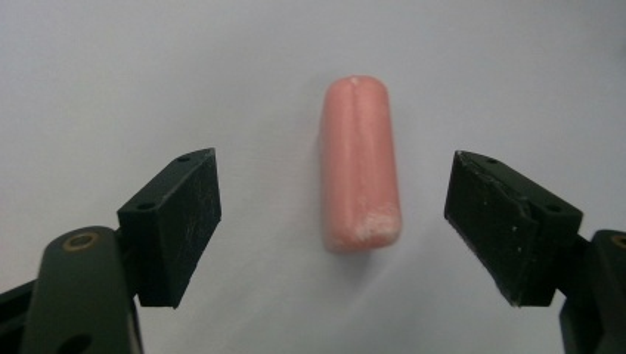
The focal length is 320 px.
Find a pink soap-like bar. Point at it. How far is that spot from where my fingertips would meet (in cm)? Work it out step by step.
Where the fingertips would meet: at (340, 198), depth ≈ 11.4 cm
Pink soap-like bar: at (362, 199), depth ≈ 12.8 cm
Forward = object depth − fingertip depth = 12.8 − 11.4 = 1.4 cm
Right of the fingertips ≈ 1.0 cm
Down from the fingertips ≈ 0.2 cm
Total distance = √(forward² + right² + down²) = √(1.4² + 1.0² + 0.2²) = 1.7 cm
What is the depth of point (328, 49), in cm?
21.0
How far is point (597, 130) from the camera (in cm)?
20.5
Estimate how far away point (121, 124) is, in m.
0.189
